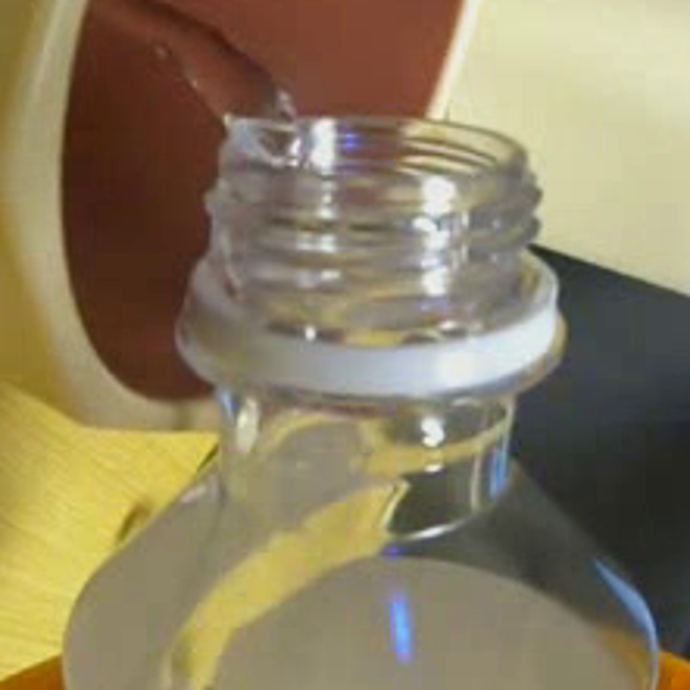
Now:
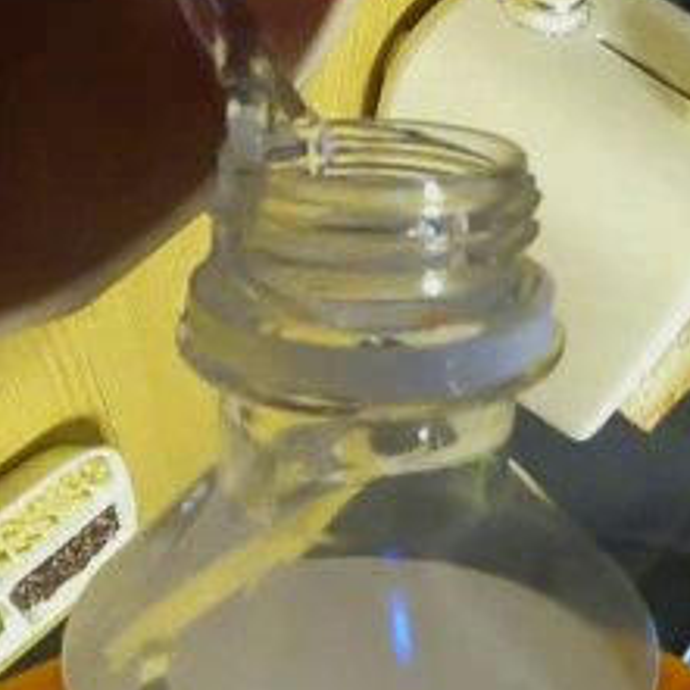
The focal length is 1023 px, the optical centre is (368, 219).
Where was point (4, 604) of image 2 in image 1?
hidden
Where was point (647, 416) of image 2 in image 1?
out of view
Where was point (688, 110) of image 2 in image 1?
out of view
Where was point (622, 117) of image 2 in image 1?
out of view
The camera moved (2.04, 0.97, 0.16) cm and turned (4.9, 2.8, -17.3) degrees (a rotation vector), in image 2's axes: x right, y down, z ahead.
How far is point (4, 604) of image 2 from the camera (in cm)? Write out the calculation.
In image 1: hidden, so can't triangulate
Depth ≈ 36.9 cm
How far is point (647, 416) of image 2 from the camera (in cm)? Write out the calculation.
In image 1: out of view, so can't triangulate
Depth ≈ 49.9 cm
